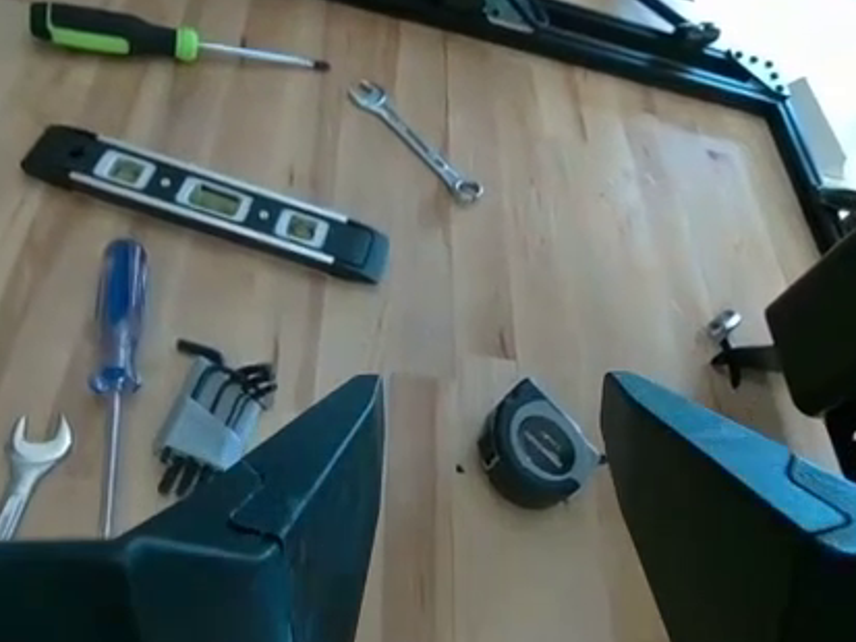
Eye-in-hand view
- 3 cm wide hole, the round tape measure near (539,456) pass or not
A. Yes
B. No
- B.
